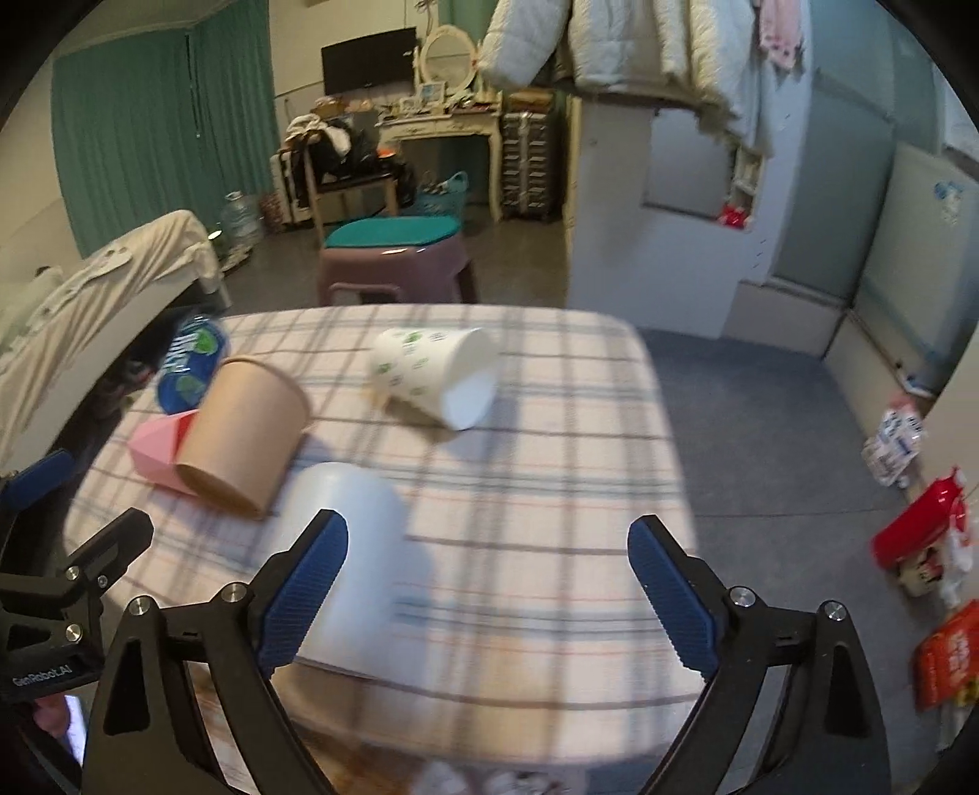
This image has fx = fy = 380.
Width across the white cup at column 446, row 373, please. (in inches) about 2.4 in
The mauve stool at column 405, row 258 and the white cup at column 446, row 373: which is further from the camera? the mauve stool
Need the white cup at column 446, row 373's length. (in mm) about 99 mm
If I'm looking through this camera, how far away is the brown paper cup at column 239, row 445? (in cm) about 19.5 cm
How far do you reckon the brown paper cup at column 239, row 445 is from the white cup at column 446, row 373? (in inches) about 5.6 in
